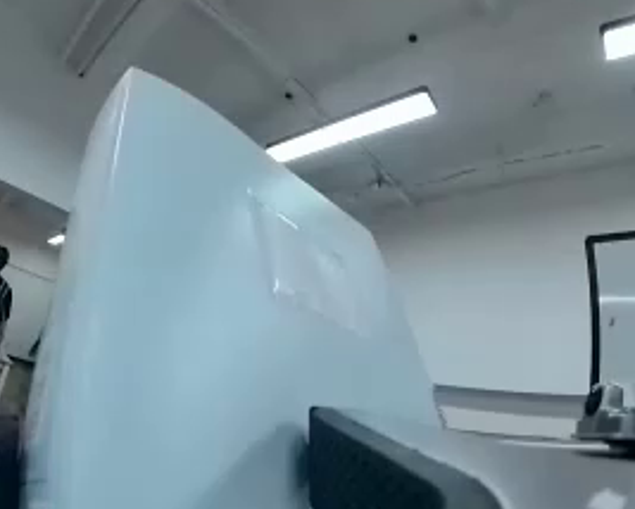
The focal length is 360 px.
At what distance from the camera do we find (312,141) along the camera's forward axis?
2.572 meters

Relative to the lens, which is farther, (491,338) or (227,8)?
(491,338)

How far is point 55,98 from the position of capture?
238.3 cm

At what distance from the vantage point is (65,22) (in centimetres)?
215.8

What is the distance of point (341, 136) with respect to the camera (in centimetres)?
250.3

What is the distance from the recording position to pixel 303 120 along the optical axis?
332.1 centimetres

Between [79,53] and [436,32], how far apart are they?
9.347 feet

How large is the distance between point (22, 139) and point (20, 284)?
5.225 meters

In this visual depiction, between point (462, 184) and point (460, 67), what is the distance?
3.966 ft

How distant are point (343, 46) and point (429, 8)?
645mm

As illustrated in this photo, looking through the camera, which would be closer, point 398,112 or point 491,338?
point 398,112

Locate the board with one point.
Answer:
(205, 429)

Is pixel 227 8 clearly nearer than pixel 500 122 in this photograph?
Yes

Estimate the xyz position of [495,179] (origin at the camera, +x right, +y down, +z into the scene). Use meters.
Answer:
(1.679, -0.666, 3.447)

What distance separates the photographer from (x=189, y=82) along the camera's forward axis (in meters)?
2.897

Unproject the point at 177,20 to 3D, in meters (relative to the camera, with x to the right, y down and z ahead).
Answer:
(-0.929, -1.800, 2.281)

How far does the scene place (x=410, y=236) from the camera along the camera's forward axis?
3768 millimetres

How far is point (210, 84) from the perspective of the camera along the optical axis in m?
2.934
